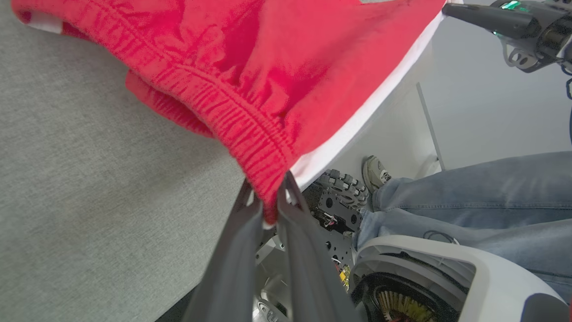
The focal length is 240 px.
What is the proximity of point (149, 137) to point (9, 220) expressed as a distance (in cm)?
9.3

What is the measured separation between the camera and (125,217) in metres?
0.164

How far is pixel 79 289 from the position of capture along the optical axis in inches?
5.79

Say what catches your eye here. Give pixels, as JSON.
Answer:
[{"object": "elastic waistband", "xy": [236, 121]}]

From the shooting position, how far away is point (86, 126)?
0.149 m

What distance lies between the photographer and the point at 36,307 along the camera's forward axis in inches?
5.23

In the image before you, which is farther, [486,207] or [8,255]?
[486,207]

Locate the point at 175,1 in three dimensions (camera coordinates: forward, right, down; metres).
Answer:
(0.173, -0.083, -0.120)

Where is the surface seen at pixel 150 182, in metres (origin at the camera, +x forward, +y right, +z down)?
(0.174, -0.101, 0.016)

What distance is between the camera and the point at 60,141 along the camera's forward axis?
0.141 m

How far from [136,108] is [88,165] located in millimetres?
50

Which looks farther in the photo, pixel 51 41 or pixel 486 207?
pixel 486 207

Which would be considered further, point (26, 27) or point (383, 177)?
point (383, 177)

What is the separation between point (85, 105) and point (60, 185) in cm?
5.3

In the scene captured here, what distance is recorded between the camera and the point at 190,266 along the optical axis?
7.74 inches

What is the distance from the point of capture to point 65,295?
0.142 meters

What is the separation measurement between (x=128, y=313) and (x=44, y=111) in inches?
5.85

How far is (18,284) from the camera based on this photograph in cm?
12.8
